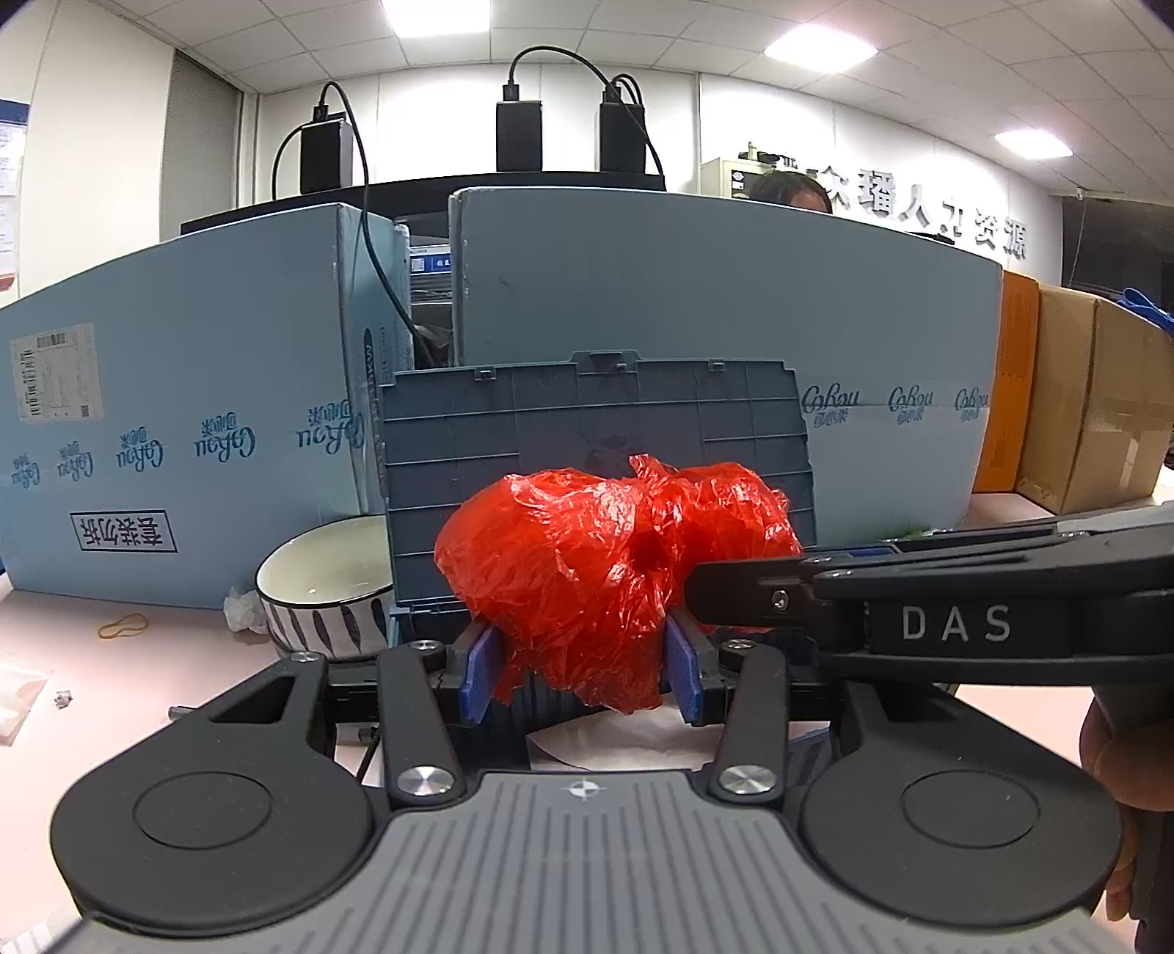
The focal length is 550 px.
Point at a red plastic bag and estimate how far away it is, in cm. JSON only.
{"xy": [572, 561], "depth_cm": 12.9}
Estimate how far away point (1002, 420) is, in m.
0.55
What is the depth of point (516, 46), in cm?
285.8
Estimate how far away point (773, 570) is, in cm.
12.1
